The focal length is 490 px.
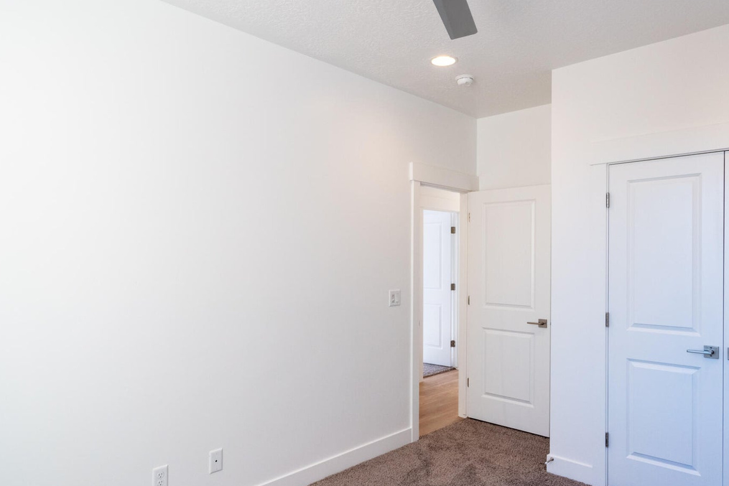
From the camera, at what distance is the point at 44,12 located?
218 cm

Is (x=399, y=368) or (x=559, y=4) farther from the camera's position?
(x=399, y=368)

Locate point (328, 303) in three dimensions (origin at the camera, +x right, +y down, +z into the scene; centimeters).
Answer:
(-23, 41, 325)

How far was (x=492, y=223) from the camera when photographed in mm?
4299

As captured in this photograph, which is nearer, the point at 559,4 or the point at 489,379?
the point at 559,4

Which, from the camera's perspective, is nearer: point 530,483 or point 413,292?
point 530,483

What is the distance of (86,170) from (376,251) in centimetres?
189

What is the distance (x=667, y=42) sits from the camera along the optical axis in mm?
2884

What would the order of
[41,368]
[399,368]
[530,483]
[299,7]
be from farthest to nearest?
[399,368], [530,483], [299,7], [41,368]

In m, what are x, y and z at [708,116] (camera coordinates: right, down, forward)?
(1.90, -0.70, 2.74)

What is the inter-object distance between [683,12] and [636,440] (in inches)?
94.7

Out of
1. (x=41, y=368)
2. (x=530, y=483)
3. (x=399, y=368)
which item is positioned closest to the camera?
(x=41, y=368)

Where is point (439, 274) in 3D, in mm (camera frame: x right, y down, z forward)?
(1018, 446, 6659)

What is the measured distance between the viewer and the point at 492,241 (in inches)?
169

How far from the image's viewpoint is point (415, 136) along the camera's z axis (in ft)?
12.7

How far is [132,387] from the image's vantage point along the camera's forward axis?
237 centimetres

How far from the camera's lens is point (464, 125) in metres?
4.37

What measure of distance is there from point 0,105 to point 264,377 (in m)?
1.83

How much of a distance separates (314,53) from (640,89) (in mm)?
1991

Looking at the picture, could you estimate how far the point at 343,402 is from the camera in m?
3.33

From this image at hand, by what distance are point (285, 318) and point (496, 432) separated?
219 cm

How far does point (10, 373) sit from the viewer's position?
6.71ft

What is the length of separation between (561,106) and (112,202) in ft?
9.00
